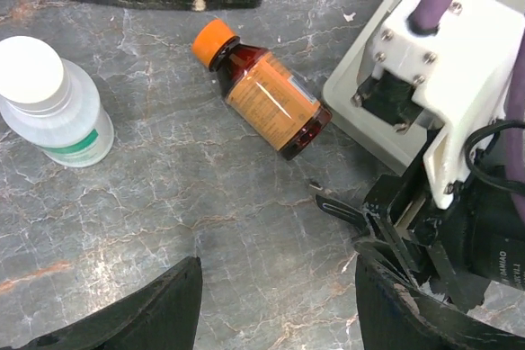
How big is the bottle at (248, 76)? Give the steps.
Physical size ≈ 9.8 cm
Edge pixels: (202, 30), (311, 140)
Size in the image = √((311 − 202)² + (140 − 30)²) = 155 px
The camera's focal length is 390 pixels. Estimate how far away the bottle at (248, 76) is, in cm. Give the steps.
Distance = focal length × physical size / size in the image = 390 × 9.8 / 155 = 24.7 cm
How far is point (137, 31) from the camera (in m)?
0.27
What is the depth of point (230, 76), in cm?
24.8
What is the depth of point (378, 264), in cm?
13.0
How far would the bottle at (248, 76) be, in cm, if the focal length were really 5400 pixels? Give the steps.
Distance = focal length × physical size / size in the image = 5400 × 9.8 / 155 = 341.4 cm
